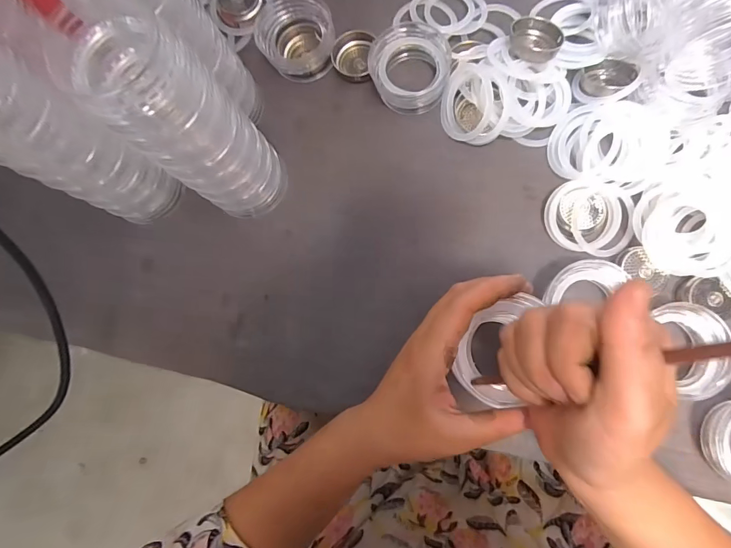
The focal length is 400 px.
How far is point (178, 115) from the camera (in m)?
0.252
